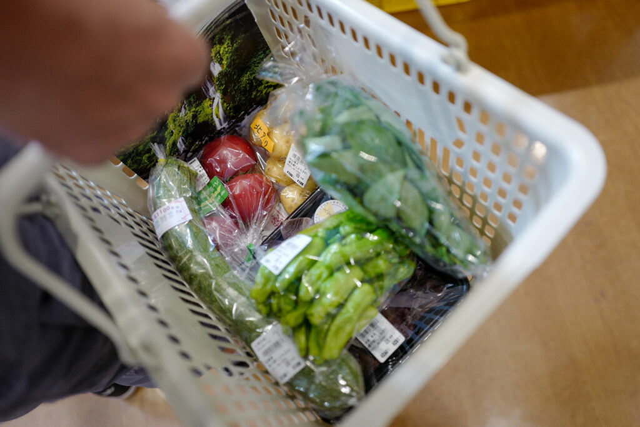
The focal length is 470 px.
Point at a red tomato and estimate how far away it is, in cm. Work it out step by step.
Position in the image: (227, 157)
Endpoints: (200, 162), (254, 152)
Size in pixels = √((254 - 200)² + (162 - 152)²) = 55 px
True size ≈ 7.8 cm
Depth = focal length · true size / size in pixels = 470 · 7.8 / 55 = 66.7 cm
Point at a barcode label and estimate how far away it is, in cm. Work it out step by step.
Position in the image: (277, 353)
Endpoints: (264, 331), (292, 376)
Size in pixels = √((292 - 264)² + (376 - 331)²) = 53 px
True size ≈ 5.3 cm
Depth = focal length · true size / size in pixels = 470 · 5.3 / 53 = 47.0 cm
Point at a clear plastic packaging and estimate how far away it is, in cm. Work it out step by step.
Position in the image: (235, 294)
Endpoints: (150, 175), (340, 415)
Size in pixels = √((340 - 150)² + (415 - 175)²) = 306 px
True size ≈ 34.2 cm
Depth = focal length · true size / size in pixels = 470 · 34.2 / 306 = 52.5 cm
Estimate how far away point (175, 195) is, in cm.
57.4
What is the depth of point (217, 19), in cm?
56.8
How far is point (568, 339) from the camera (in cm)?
71.7
